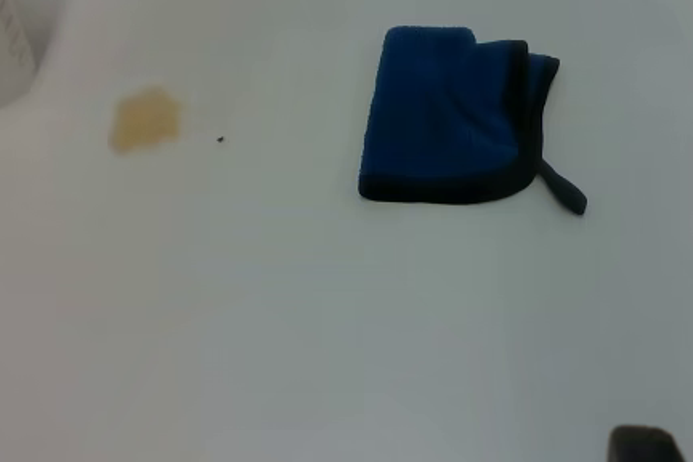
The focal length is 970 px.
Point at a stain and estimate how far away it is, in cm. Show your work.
Pixel: (148, 116)
Edge pixels: (113, 129), (180, 107)
Apparent size = √((180 - 113)² + (129 - 107)²) = 71 px
Actual size ≈ 4.2 cm
Distance = focal length × actual size / apparent size = 970 × 4.2 / 71 = 57.4 cm
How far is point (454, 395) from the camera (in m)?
0.49
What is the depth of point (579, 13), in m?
0.64
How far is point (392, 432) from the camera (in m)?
0.49
